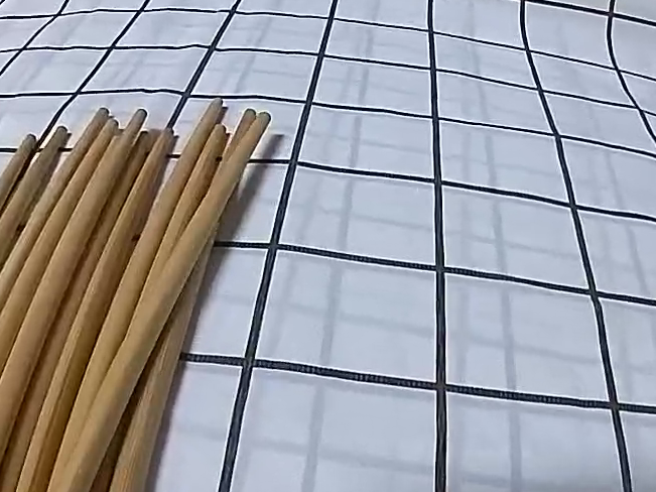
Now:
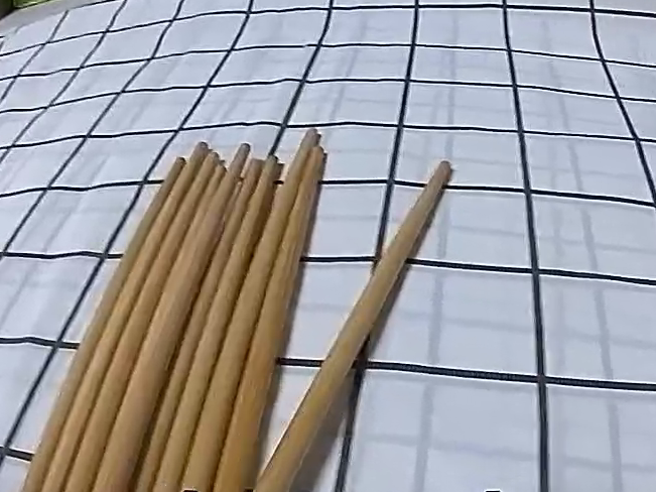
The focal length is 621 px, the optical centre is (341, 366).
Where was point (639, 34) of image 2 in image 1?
[569, 27]
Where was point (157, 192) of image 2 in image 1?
[48, 159]
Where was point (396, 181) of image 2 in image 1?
[299, 162]
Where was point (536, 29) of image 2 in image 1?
[462, 13]
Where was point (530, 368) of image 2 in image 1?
[429, 374]
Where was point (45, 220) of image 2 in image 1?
out of view
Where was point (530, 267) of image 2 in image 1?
[435, 264]
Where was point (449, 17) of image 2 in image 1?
out of view
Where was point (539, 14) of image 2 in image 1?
out of view
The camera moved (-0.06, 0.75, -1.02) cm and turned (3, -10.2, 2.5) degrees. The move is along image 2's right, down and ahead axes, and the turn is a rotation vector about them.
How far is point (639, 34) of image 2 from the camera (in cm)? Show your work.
In image 1: (569, 27)
Lens distortion: too large to triangulate
Estimated depth ≈ 25.8 cm
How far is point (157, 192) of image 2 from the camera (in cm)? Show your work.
In image 1: (48, 159)
Lens distortion: too large to triangulate
Estimated depth ≈ 21.6 cm
